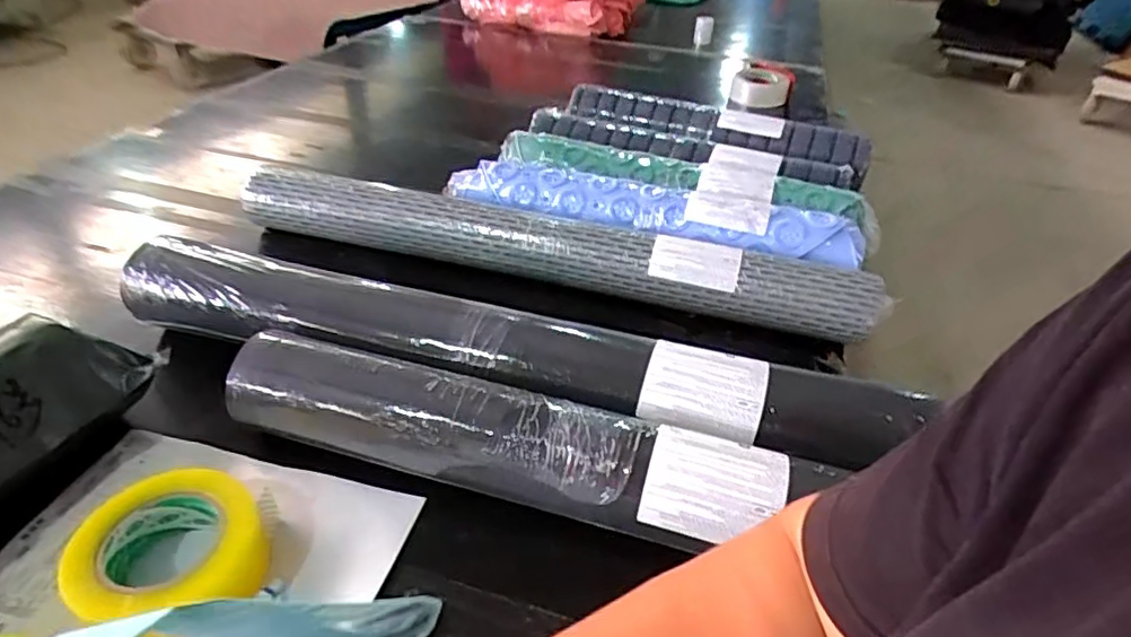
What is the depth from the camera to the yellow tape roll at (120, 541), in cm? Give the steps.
Opposite edges: (56, 570), (269, 534)
True size parallel to the image plane ≈ 15.7 cm
Apparent size = √((269 − 56)² + (570 − 534)²) = 216 px
Focal length ≈ 650 px
Depth = focal length × true size ÷ apparent size = 650 × 15.7 ÷ 216 = 47.2 cm
